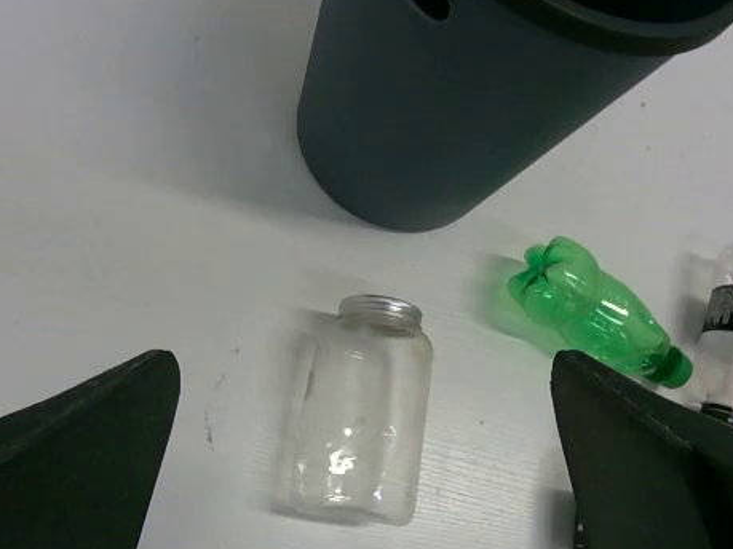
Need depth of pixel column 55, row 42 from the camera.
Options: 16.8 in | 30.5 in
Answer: 16.8 in
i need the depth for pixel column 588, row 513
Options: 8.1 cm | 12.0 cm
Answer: 12.0 cm
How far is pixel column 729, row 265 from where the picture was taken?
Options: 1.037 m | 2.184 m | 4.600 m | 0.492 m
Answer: 0.492 m
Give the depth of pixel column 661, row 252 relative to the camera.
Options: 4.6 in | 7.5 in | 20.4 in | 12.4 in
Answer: 20.4 in
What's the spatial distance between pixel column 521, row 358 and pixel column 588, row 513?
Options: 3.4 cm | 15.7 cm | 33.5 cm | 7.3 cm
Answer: 33.5 cm
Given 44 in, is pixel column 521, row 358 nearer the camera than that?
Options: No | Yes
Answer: Yes
